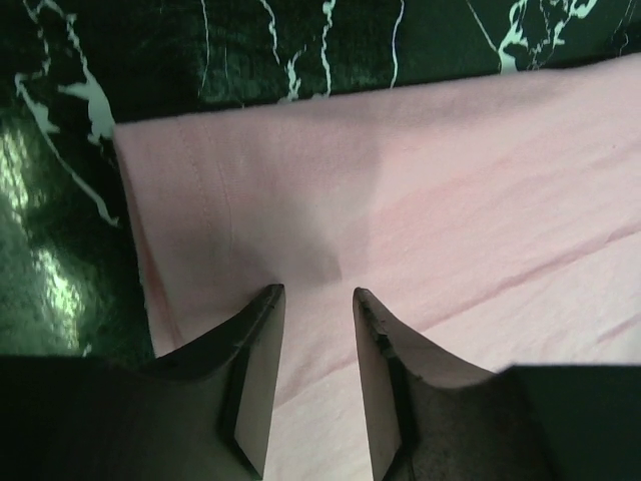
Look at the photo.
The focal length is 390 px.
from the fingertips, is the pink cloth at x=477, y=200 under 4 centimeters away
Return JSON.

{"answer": false}

